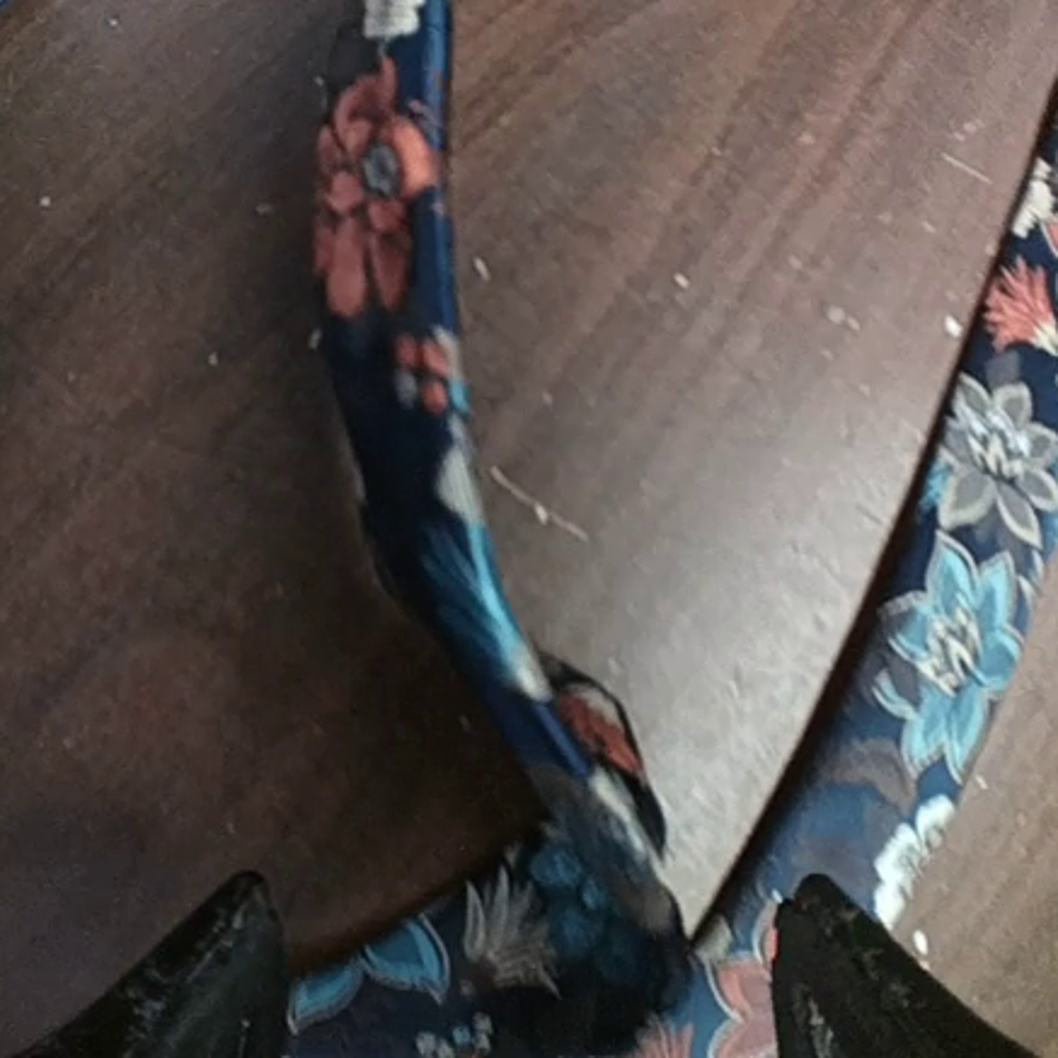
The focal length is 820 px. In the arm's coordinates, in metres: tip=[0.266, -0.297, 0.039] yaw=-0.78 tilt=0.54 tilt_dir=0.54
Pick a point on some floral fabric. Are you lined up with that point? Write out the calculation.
Floral fabric: at (558, 955)
Spot straight below the gripper: (503, 850)
Error right in the image ≈ 0.008 m
Error up in the image ≈ -0.018 m
Image right, in the arm's axes = (cos(yaw), sin(yaw)) = (cos(-0.78), sin(-0.78)) = (0.711, -0.703)
Image up, in the arm's axes = (-sin(yaw), cos(yaw)) = (0.703, 0.711)
Move = error right × image right + error up × image up = 0.008 × (0.711, -0.703) + (-0.018) × (0.703, 0.711) = (-0.007, -0.018) m
Goal = tip + move = (0.266, -0.297) + (-0.007, -0.018) = (0.259, -0.315) m
Distance to move = √((-0.007)² + (-0.018)²) = 0.019 m
Lined up (within 0.02 m)? 0.019 < 0.02, so yes
